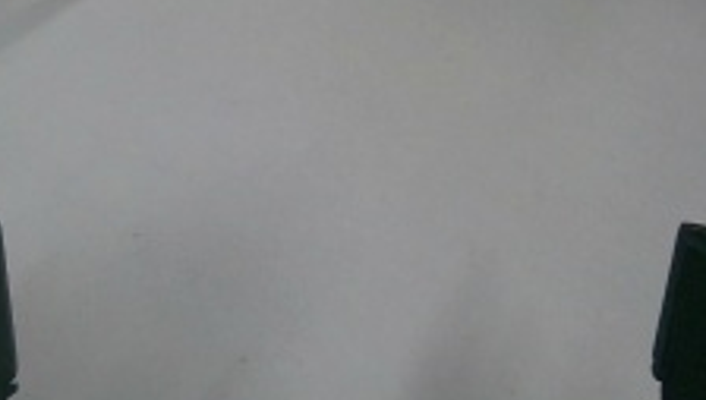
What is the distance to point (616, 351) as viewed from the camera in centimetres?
16.5

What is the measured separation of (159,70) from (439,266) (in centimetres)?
9.7

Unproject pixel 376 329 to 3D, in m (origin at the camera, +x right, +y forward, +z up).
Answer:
(0.005, 0.154, -0.029)

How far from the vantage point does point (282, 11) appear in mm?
223

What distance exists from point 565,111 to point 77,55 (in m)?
0.15

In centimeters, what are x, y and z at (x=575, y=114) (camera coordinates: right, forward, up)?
(6.7, 21.8, 2.6)

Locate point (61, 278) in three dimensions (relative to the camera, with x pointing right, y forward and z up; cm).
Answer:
(-6.5, 14.5, -1.7)

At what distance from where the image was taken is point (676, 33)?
0.26m

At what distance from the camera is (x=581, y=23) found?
9.88 inches

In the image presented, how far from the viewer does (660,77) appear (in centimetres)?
23.9

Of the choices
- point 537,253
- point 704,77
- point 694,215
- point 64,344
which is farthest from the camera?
point 704,77

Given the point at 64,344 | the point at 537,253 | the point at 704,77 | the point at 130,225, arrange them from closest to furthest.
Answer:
the point at 64,344 → the point at 130,225 → the point at 537,253 → the point at 704,77

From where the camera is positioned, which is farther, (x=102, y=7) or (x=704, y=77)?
(x=704, y=77)

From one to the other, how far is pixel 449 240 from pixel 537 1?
0.399 ft

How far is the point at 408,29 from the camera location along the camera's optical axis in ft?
0.75

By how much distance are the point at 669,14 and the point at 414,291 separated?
0.17m

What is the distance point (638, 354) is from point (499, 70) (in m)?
0.10

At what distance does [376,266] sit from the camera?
0.544 feet

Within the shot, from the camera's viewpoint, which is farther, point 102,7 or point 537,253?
point 102,7

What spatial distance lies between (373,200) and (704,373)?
0.10 metres

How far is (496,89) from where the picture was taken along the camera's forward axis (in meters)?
0.22

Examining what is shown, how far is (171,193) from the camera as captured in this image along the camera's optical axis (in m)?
0.17

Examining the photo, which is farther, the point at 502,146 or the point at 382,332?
the point at 502,146
